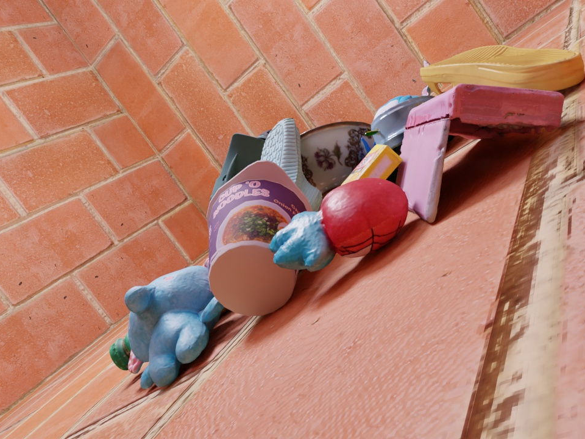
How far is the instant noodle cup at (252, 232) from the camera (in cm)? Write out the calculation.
Edges: (267, 160), (237, 313)
True size ≈ 16.1 cm
Apparent size = √((267 - 237)² + (313 - 160)²) = 156 px
Focal length ≈ 560 px
Distance from the camera = focal length × true size / apparent size = 560 × 16.1 / 156 = 57.8 cm
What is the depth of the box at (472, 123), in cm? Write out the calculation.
Edges: (408, 209), (560, 92)
True size ≈ 18.7 cm
Apparent size = √((560 - 408)² + (209 - 92)²) = 192 px
Distance from the camera = focal length × true size / apparent size = 560 × 18.7 / 192 = 54.5 cm
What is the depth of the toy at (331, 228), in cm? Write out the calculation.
Edges: (273, 260), (405, 194)
True size ≈ 13.0 cm
Apparent size = √((405 - 273)² + (260 - 194)²) = 148 px
Distance from the camera = focal length × true size / apparent size = 560 × 13.0 / 148 = 49.2 cm
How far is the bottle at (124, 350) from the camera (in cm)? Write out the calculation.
Edges: (117, 367), (217, 320)
True size ≈ 15.0 cm
Apparent size = √((217 - 117)² + (367 - 320)²) = 110 px
Distance from the camera = focal length × true size / apparent size = 560 × 15.0 / 110 = 76.4 cm
